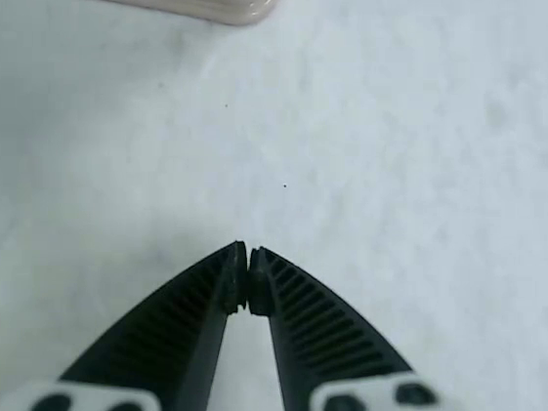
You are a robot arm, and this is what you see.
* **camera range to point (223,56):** 19 cm
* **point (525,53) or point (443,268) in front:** point (443,268)
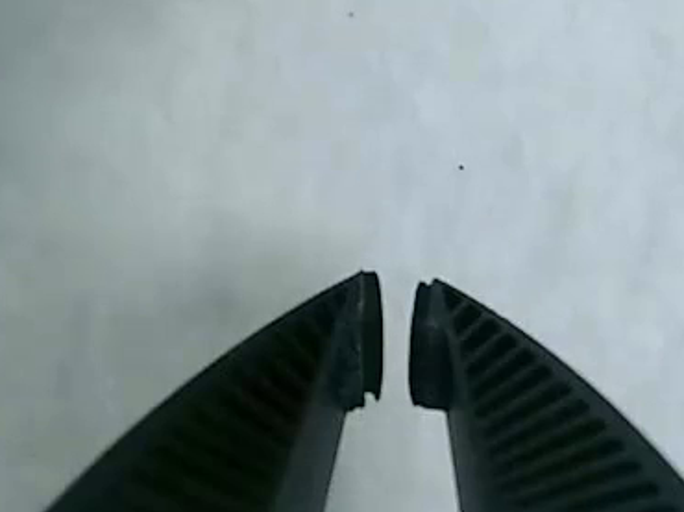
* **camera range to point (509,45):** 17 cm
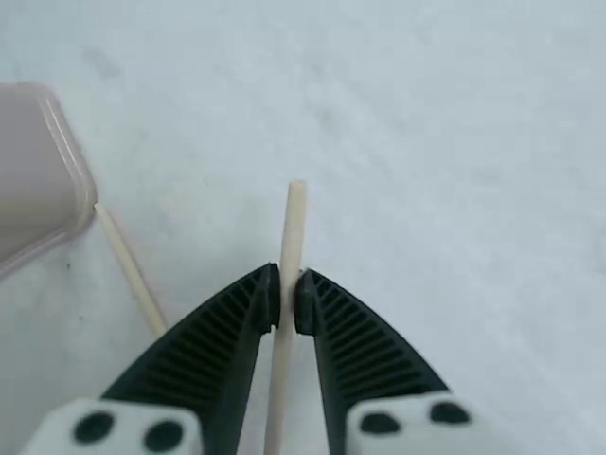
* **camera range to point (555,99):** 14 cm
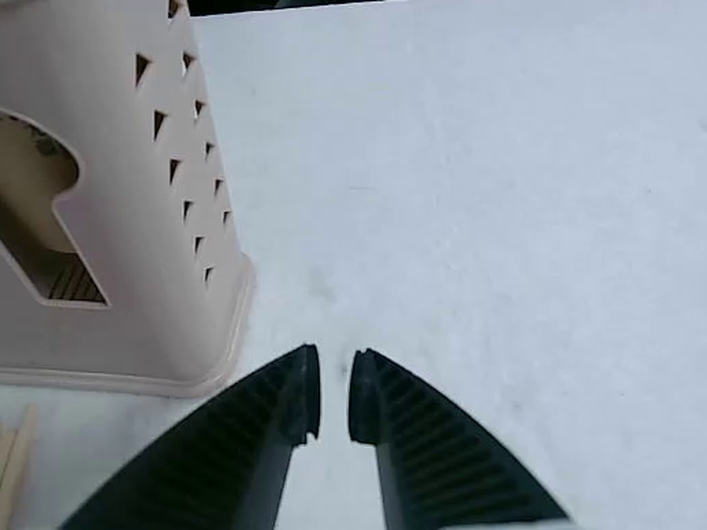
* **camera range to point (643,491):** 21 cm
